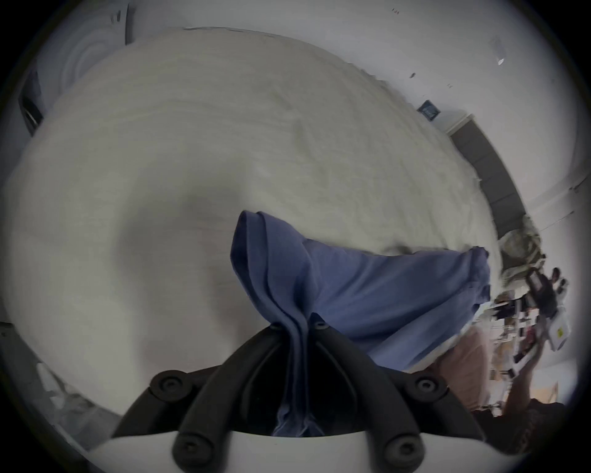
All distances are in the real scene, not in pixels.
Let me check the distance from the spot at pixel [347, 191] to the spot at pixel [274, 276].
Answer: 0.133 meters
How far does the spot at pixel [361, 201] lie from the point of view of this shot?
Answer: 0.193 meters
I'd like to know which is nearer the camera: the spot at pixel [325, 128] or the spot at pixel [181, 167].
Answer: the spot at pixel [181, 167]
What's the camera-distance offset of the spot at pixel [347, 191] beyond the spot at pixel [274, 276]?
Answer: 0.082 meters
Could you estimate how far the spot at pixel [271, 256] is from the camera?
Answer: 0.111 meters
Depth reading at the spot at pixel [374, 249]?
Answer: 0.180 meters
